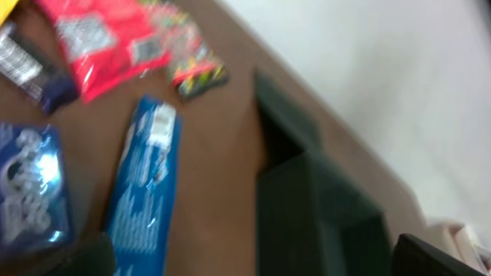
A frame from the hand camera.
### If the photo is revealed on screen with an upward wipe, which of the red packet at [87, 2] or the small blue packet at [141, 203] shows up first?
The small blue packet

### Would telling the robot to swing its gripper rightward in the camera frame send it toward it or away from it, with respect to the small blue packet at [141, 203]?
Away from it

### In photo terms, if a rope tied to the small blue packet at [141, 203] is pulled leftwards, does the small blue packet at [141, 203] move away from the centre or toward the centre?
Away from the centre

